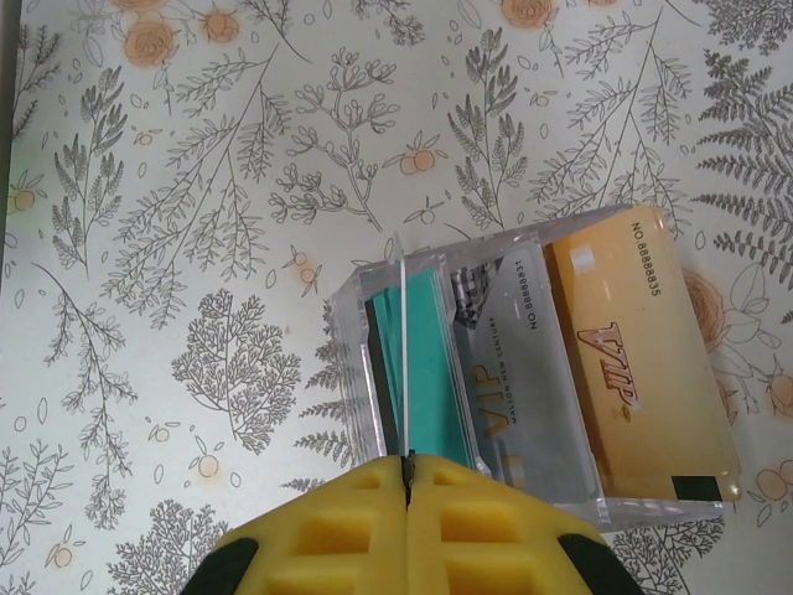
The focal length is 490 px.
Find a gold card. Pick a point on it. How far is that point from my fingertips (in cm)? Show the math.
Where the fingertips would meet: pixel (406, 481), depth ≈ 9.3 cm
Gold card: pixel (638, 360), depth ≈ 15.6 cm
Forward = object depth − fingertip depth = 15.6 − 9.3 = 6.3 cm
Right of the fingertips ≈ 7.6 cm
Down from the fingertips ≈ -1.5 cm
Distance = √(forward² + right² + down²) = √(6.3² + 7.6² + (-1.5)²) = 10.0 cm
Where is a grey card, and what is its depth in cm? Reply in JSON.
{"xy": [521, 372], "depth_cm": 16.8}
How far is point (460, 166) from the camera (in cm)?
23.6
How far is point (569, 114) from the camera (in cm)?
24.0
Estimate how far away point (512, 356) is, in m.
0.171
